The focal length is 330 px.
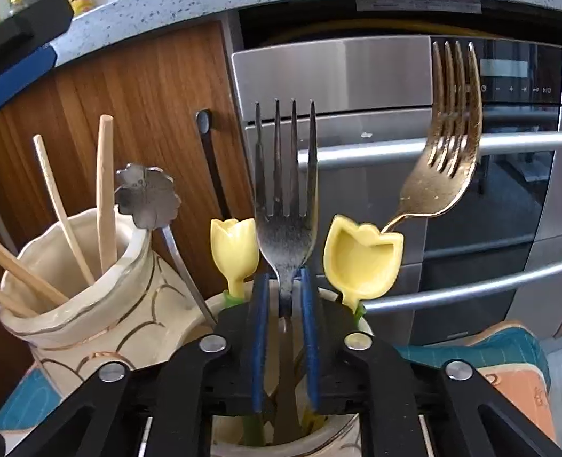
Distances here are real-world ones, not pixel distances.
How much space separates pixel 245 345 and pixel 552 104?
0.43 m

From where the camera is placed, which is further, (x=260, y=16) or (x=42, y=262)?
(x=260, y=16)

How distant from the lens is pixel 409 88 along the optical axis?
0.956 ft

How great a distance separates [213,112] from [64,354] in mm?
275

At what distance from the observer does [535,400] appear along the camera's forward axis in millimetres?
154

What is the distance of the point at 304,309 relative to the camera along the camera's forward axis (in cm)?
9.9

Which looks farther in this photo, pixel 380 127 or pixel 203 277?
pixel 203 277

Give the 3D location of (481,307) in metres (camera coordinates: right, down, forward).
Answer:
(0.325, 0.137, 0.457)

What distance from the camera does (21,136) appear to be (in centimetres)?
33.7

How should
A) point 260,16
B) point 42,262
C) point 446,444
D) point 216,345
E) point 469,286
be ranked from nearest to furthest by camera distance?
point 446,444
point 216,345
point 42,262
point 260,16
point 469,286

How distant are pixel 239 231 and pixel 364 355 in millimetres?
70

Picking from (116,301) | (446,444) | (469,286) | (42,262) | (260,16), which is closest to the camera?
(446,444)

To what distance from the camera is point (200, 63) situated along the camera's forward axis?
0.949 ft

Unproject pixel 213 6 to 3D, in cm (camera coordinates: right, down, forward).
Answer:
(-6.0, -19.1, 23.4)

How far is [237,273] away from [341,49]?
0.25 metres

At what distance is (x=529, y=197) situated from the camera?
0.35 metres

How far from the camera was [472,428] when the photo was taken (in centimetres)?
4.9

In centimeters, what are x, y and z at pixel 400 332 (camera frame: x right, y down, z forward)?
(18.7, 16.8, 48.0)

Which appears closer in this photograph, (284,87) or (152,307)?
(152,307)

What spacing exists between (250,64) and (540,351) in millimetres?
376

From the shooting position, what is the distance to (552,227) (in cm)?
37.3

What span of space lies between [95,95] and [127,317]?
30.8 cm

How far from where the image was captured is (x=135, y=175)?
0.380 ft
